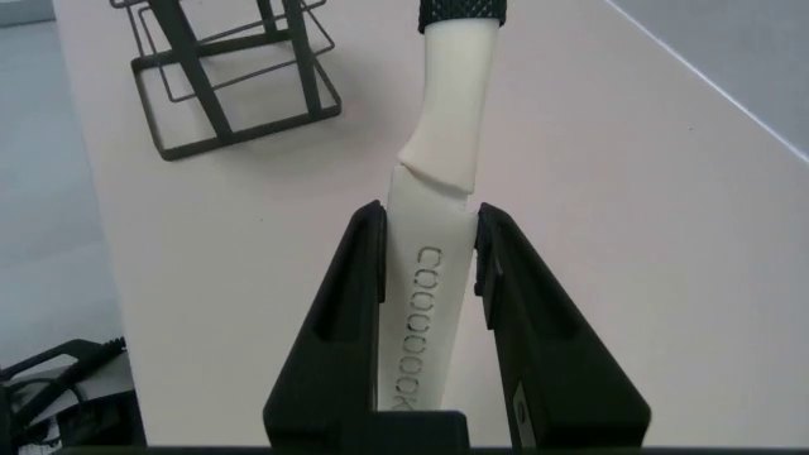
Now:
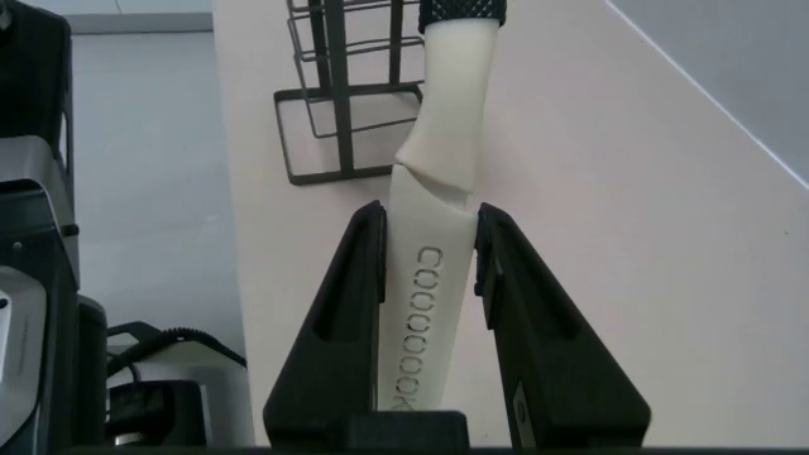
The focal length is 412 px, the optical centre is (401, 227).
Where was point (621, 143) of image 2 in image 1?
[521, 62]
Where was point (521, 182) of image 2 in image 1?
[419, 118]
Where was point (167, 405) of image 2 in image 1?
[123, 418]
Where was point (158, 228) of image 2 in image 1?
[82, 238]
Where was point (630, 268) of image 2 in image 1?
[538, 189]
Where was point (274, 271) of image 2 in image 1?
[153, 258]
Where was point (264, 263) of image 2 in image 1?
[141, 252]
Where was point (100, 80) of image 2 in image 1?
out of view
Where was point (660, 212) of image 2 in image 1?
[565, 127]
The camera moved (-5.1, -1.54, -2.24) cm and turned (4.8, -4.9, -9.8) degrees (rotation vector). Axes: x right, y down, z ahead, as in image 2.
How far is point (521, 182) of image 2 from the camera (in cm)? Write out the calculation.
In image 1: (419, 118)
Lens distortion: small
With the camera's turn undone = (419, 118) rotated by (-4.8, 4.9, 9.8) degrees = (469, 161)
Parallax in x = 469 - 521 = -52 px
Pixels from centre = 469 - 401 = 68 px
Depth = (focal length * move right - pixels from centre * move ahead) / parallax = (412 * (-5.1) - 68 * (-2.24)) / (-52) = (-2101.2 - (-152.32)) / (-52) = -1948.88 / (-52) = 37.5 cm
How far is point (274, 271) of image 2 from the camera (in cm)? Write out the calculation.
In image 1: (153, 258)
Lens distortion: small
With the camera's turn undone = (153, 258) rotated by (-4.8, 4.9, 9.8) degrees = (193, 252)
Parallax in x = 193 - 274 = -81 px
Pixels from centre = 193 - 401 = -208 px
Depth = (focal length * move right - pixels from centre * move ahead) / parallax = (412 * (-5.1) - (-208) * (-2.24)) / (-81) = (-2101.2 - 465.92) / (-81) = -2567.12 / (-81) = 31.7 cm
